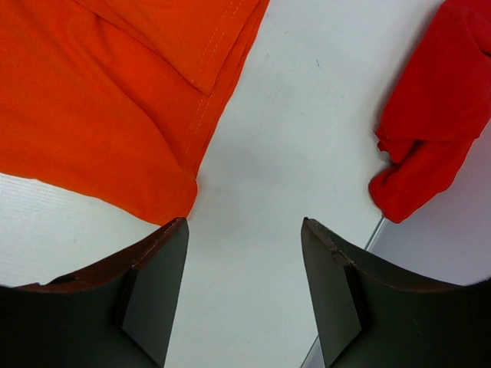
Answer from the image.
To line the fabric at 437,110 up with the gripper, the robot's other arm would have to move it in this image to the left.
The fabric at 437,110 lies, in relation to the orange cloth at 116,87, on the right side of it in the image.
